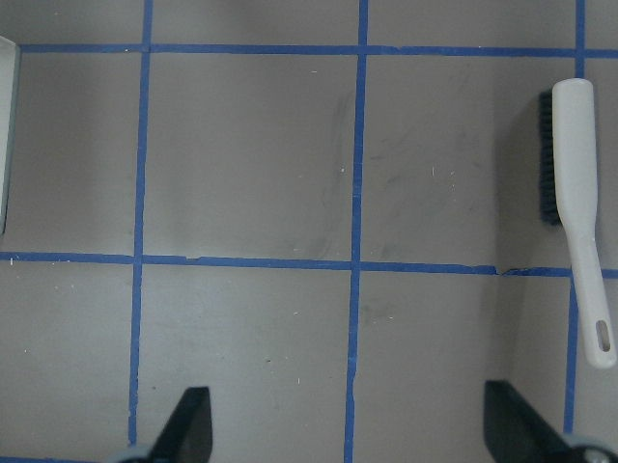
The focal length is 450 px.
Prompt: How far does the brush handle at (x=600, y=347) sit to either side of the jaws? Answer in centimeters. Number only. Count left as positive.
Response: -24.5

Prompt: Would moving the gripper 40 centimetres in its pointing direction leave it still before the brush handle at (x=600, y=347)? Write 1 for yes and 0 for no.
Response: 0

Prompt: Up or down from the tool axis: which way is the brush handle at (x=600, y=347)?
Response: down

